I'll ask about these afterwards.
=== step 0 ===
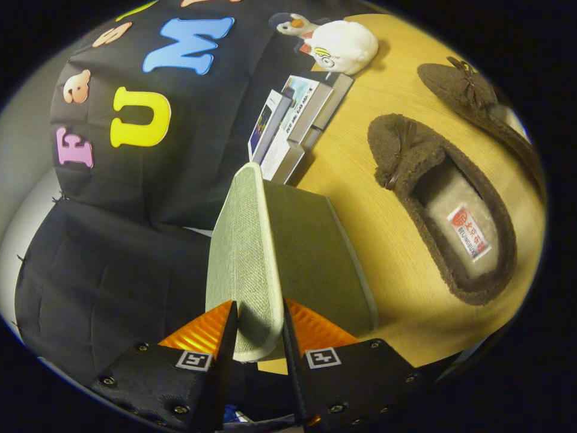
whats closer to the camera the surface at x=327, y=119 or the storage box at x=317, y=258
That's the storage box at x=317, y=258.
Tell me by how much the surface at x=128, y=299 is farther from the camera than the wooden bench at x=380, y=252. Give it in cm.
About 35.9 cm further away.
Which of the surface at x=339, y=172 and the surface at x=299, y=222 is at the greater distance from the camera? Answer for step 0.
The surface at x=339, y=172, by depth.
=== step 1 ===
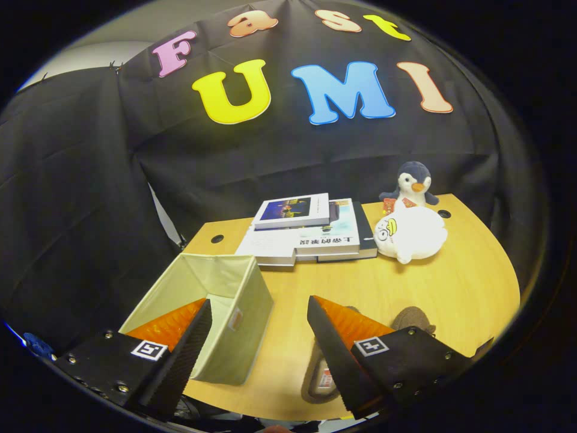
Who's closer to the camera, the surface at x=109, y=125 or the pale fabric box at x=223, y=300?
Pretty sure it's the pale fabric box at x=223, y=300.
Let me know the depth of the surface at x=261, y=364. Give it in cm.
Maybe 27.9 cm.
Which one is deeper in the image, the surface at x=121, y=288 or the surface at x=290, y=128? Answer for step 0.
The surface at x=121, y=288 is further away.
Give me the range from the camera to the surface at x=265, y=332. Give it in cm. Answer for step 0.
The surface at x=265, y=332 sits about 10.5 cm away.
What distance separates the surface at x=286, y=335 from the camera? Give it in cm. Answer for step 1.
34.0 cm, roughly.
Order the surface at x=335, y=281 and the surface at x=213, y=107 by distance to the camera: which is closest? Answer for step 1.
Looks like the surface at x=335, y=281.
